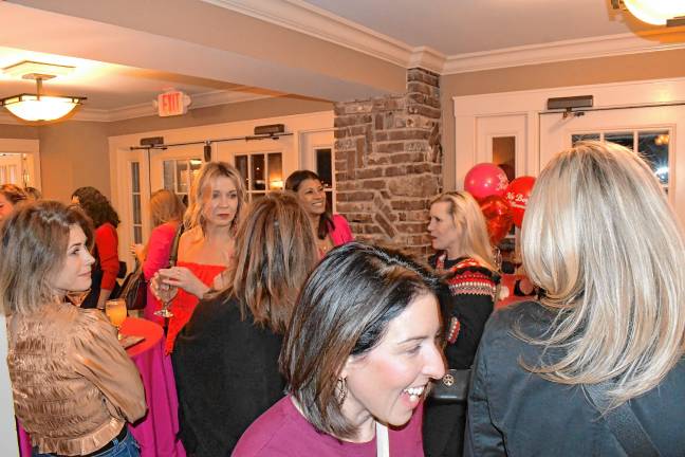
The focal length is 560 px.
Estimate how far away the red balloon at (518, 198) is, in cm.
352.3
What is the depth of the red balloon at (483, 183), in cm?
402.7
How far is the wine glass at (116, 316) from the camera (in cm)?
242.6
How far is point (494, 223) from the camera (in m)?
3.811
